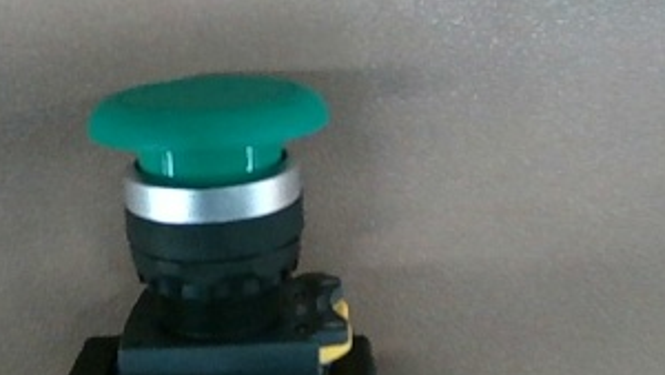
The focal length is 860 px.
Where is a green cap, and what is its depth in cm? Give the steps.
Pixel: (205, 127)
Opposite edges: (89, 130), (318, 130)
Span in the image = 318 − 89 = 229 px
Real span ≈ 3.6 cm
Distance from the camera = focal length × real span ÷ span in the image = 860 × 3.6 ÷ 229 = 13.5 cm
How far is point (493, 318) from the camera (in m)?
0.163
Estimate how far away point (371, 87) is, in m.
0.160
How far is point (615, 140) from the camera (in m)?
0.160
